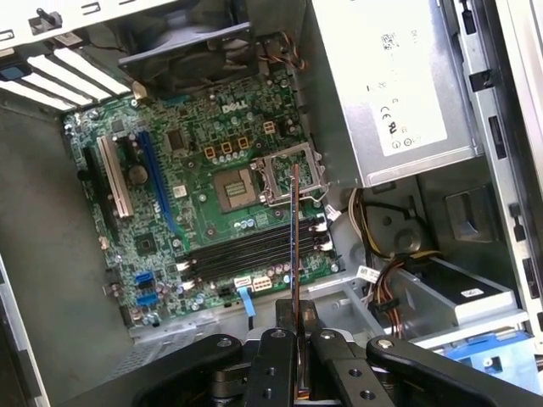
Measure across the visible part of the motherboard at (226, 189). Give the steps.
True size: about 24.8 cm
Opposite edges: (95, 222), (321, 166)
Size in the image = sqrt((321 - 95)^2 + (222 - 166)^2) = 233 px
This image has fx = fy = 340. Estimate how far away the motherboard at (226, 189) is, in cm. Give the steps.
Distance = focal length * true size / size in the image = 340 * 24.8 / 233 = 36.2 cm
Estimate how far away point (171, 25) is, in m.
0.213
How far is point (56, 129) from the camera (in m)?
0.348
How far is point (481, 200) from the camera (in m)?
0.217
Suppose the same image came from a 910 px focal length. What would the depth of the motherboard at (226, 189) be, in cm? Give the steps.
Distance = focal length * true size / size in the image = 910 * 24.8 / 233 = 96.9 cm
